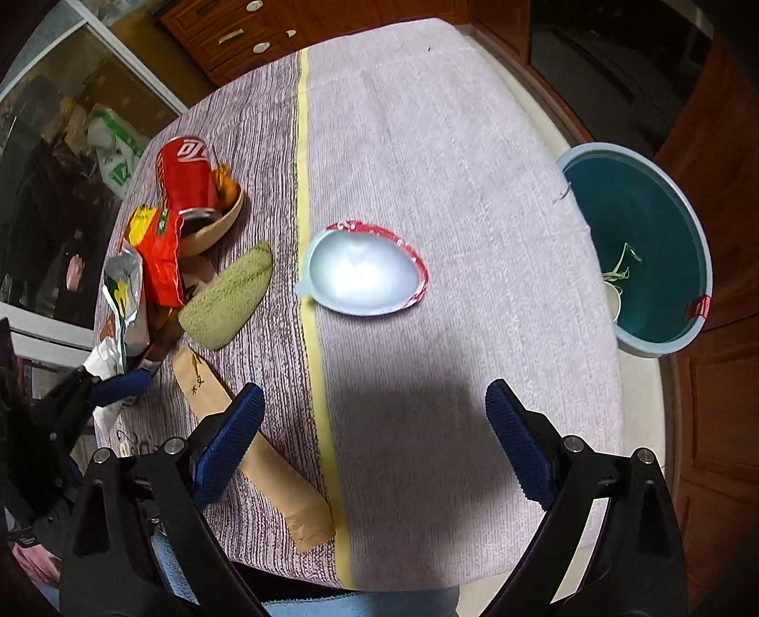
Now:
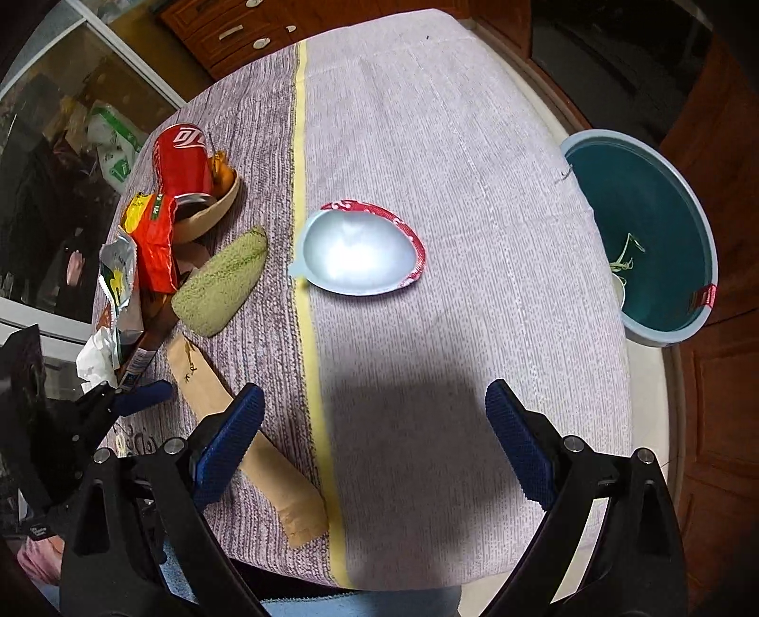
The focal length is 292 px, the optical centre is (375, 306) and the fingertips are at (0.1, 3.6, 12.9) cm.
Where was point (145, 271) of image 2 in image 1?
[152, 286]
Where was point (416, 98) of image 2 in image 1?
[418, 113]
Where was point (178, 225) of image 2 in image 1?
[184, 240]
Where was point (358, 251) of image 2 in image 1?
[363, 270]
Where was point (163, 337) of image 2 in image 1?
[169, 348]
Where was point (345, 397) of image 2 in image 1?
[350, 408]
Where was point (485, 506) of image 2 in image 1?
[483, 511]
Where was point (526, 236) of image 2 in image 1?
[524, 256]
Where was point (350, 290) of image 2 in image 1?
[355, 309]
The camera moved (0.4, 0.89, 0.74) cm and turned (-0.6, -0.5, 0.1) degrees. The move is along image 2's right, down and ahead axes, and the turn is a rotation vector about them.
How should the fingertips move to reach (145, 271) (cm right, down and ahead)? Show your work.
Match in image 1: (152, 286)
Lens distortion: too large to triangulate
Estimated depth ≈ 17.6 cm
Right of the camera ≈ -18.0 cm
Down from the camera ≈ -2.7 cm
From the fingertips = (right, down, depth) - fingertips = (-18.0, -2.7, 17.6) - (0.1, 3.6, 12.9) = (-18.1, -6.3, 4.7) cm
Between the fingers? no
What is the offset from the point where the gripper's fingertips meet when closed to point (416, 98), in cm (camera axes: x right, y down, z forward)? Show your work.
Match in image 1: (418, 113)
Lens distortion: too large to triangulate
Estimated depth ≈ 20.5 cm
Right of the camera ≈ 3.6 cm
Down from the camera ≈ -18.1 cm
From the fingertips = (right, down, depth) - fingertips = (3.6, -18.1, 20.5) - (0.1, 3.6, 12.9) = (3.5, -21.7, 7.6) cm
Between the fingers? no
